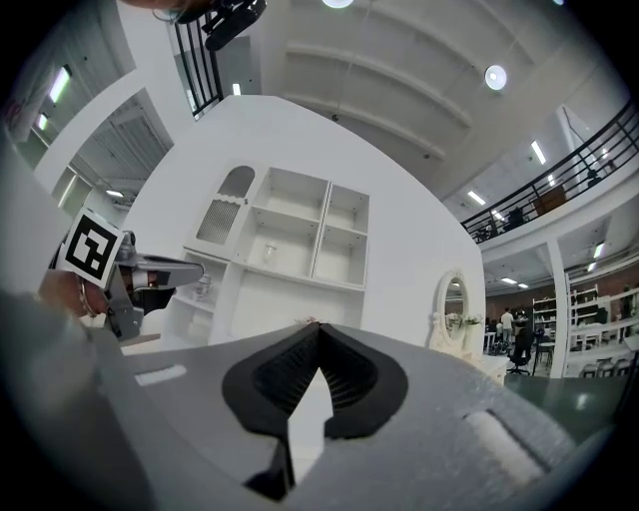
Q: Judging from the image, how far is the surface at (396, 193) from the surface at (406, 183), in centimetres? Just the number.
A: 27.0
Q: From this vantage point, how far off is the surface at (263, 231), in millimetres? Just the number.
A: 960
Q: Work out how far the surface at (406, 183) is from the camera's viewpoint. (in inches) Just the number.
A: 54.8
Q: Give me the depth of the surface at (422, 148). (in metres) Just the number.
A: 3.439
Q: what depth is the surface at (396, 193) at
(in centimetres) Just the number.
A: 129.8
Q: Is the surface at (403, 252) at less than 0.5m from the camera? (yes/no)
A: no
